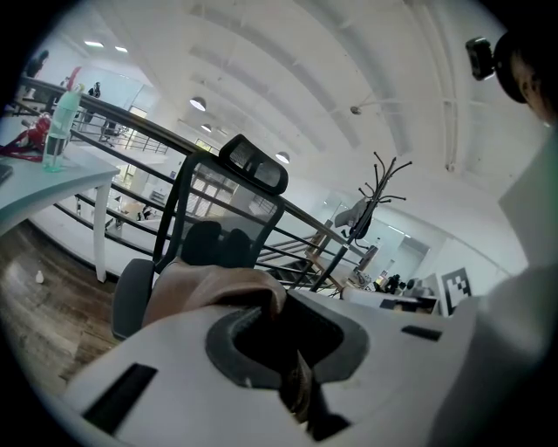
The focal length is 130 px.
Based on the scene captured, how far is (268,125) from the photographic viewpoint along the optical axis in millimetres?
3849

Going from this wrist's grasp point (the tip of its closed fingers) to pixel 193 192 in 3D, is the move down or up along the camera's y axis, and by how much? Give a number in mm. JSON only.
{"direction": "up", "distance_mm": 173}

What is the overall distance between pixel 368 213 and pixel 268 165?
0.703 m

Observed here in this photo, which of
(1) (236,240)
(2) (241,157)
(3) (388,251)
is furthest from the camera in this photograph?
(3) (388,251)

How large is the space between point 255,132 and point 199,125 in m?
2.214

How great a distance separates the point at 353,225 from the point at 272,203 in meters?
0.543

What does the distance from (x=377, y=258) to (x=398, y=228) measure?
1.088m

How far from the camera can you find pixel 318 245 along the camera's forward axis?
1.404m

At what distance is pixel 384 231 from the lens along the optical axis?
129.54 inches

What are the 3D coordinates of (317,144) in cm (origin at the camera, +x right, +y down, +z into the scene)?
(120.4, -254.8, 376.3)

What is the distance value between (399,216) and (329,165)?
261.8cm

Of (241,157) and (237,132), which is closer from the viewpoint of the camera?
(241,157)

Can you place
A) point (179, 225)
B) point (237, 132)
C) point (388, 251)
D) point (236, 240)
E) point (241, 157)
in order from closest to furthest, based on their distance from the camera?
point (179, 225), point (241, 157), point (236, 240), point (388, 251), point (237, 132)

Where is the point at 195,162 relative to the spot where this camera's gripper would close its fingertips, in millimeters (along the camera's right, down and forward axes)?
(-323, -282, 307)

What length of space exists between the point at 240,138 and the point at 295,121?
13.028 ft

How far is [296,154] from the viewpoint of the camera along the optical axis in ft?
13.675

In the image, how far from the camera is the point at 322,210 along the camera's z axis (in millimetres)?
4023

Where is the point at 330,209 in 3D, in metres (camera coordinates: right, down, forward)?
(1.565, -0.465, 3.974)

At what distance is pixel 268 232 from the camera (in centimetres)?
71.0

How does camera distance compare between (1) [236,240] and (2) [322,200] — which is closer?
(1) [236,240]

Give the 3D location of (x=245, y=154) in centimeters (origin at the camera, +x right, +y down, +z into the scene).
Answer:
(-15.3, -30.3, 52.9)

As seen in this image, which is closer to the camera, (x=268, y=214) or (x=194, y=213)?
(x=194, y=213)

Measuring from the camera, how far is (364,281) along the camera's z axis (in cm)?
97.3

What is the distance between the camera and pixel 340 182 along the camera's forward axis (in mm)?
3642

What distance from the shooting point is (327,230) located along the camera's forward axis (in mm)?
1292

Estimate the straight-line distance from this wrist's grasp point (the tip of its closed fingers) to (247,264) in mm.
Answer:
610

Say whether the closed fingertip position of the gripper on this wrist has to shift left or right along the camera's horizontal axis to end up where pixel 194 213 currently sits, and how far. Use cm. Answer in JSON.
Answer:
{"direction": "left", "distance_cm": 34.3}
